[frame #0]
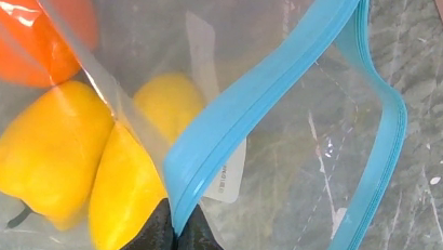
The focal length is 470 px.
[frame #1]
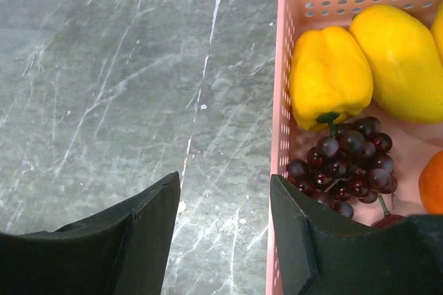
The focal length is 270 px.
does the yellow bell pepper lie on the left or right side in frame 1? right
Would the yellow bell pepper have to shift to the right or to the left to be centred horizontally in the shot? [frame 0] right
